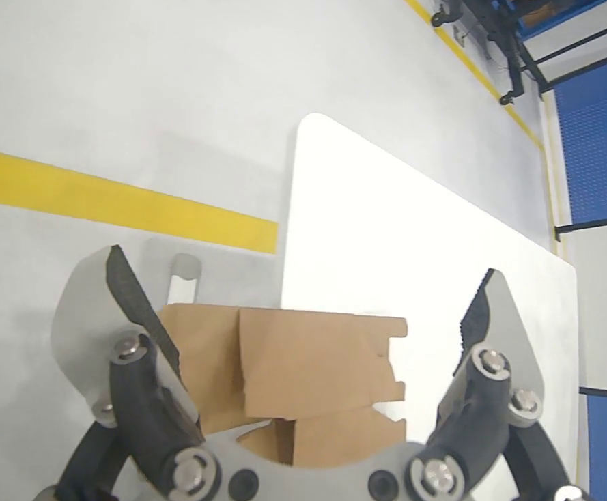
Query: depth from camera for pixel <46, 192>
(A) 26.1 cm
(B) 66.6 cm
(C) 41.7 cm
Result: (B)
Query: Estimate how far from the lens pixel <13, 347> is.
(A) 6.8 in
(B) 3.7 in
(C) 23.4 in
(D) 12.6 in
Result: (C)
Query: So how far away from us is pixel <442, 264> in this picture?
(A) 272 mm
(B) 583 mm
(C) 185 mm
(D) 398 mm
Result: (D)
